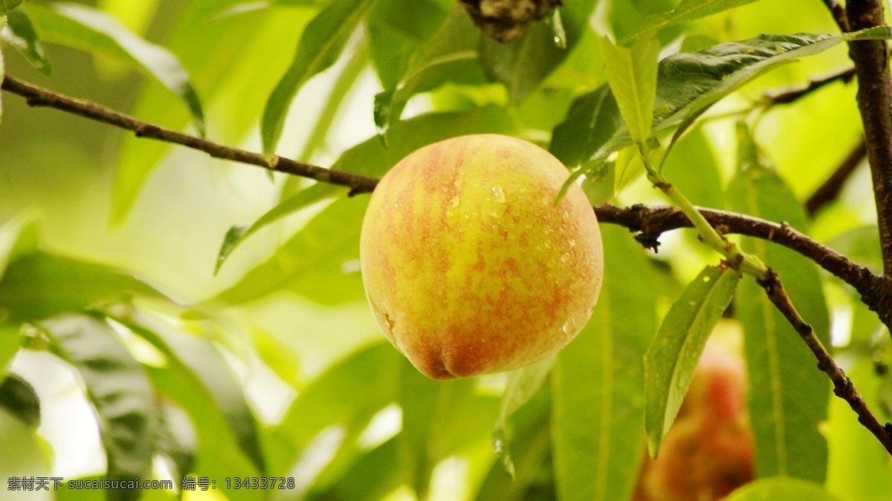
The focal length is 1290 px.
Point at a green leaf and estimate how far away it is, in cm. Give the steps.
Location: (777, 340)
Opposite edges: (743, 132), (799, 477)
Apparent span = √((799 − 743)² + (477 − 132)²) = 350 px
Real span ≈ 12.4 cm
Distance from the camera = focal length × real span / apparent span = 1290 × 12.4 / 350 = 45.7 cm
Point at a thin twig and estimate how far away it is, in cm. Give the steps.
Location: (748, 228)
Opposite edges: (598, 207), (881, 279)
Apparent span = √((881 − 598)² + (279 − 207)²) = 292 px
Real span ≈ 8.2 cm
Distance from the camera = focal length × real span / apparent span = 1290 × 8.2 / 292 = 36.2 cm
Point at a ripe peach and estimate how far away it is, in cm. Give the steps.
Location: (479, 256)
Opposite edges: (441, 142), (516, 366)
Apparent span = √((516 − 441)² + (366 − 142)²) = 236 px
Real span ≈ 6.3 cm
Distance from the camera = focal length × real span / apparent span = 1290 × 6.3 / 236 = 34.4 cm
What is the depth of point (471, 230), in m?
0.340
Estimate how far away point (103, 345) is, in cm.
47.2
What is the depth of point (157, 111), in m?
0.570
